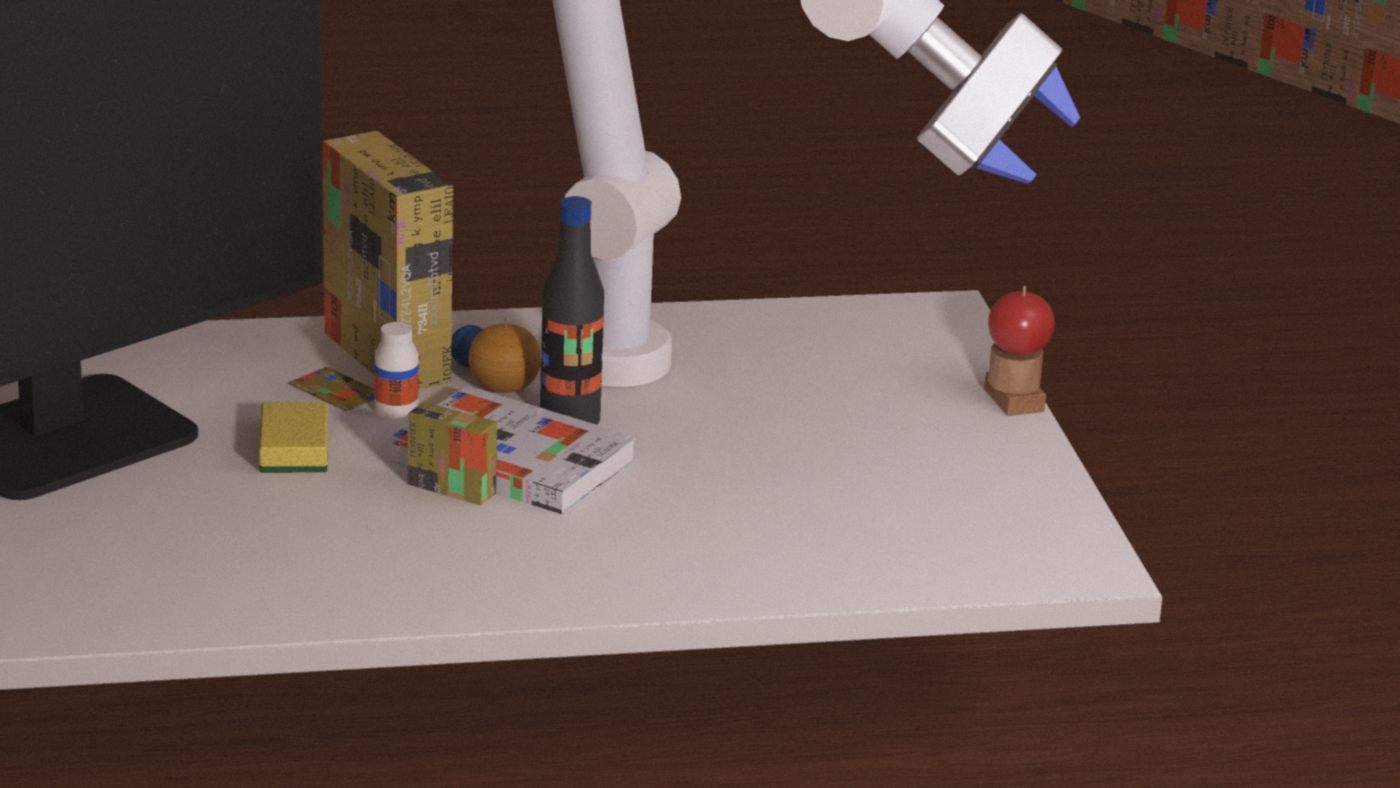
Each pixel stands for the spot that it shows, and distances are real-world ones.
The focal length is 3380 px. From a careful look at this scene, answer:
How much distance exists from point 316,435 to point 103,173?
31.7 centimetres

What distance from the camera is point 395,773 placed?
4.025 metres

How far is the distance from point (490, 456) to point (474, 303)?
81.44 inches

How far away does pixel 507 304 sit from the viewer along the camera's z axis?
205.06 inches

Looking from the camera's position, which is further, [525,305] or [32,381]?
[525,305]

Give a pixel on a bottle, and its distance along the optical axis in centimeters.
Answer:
[573,320], 325.0 centimeters

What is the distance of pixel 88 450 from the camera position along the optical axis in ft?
10.519

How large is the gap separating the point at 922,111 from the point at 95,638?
329.2cm

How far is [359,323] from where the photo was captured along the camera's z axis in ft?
11.151

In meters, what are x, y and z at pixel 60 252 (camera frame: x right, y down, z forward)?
(-0.597, -0.132, 3.157)

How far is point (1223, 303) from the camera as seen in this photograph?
17.465 ft

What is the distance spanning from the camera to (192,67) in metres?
3.186

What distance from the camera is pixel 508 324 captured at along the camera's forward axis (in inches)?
132.44

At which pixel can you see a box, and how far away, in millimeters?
[387,251], 3308 millimeters

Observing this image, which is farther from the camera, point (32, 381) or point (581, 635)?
point (32, 381)

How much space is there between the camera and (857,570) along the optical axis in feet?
10.112

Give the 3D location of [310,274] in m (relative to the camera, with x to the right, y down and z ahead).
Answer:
(-0.389, -0.119, 3.383)

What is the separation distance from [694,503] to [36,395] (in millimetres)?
633

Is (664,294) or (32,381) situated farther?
(664,294)
